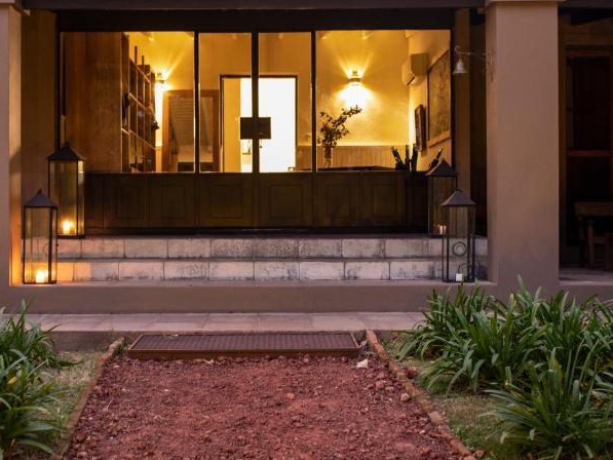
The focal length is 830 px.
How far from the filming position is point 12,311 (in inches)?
307

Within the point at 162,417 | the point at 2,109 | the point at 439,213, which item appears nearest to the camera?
the point at 162,417

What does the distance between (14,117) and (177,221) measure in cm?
287

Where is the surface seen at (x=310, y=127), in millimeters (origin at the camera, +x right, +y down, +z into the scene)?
(49, -1311, 10669)

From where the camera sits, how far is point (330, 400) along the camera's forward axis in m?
4.97

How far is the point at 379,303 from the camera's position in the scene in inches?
316

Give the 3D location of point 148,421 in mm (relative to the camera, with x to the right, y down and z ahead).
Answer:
(-878, 1063, 4553)

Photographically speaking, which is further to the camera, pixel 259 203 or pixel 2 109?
pixel 259 203

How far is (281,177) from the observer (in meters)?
10.6

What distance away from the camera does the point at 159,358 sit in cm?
593

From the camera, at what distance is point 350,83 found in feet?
35.3

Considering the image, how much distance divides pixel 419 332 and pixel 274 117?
17.4 feet

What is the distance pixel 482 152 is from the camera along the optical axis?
1083 cm

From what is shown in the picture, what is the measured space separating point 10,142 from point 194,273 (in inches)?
92.3

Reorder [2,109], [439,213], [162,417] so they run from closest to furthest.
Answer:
1. [162,417]
2. [2,109]
3. [439,213]

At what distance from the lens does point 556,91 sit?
8104 mm

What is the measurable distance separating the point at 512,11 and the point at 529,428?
17.2ft

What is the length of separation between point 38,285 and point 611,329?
5231 mm

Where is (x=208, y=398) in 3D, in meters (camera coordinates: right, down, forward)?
(-0.59, 1.02, 5.00)

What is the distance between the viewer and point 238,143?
10.6 meters

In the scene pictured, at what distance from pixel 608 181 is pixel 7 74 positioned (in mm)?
7606

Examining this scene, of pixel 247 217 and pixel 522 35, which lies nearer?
pixel 522 35

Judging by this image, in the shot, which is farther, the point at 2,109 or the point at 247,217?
the point at 247,217
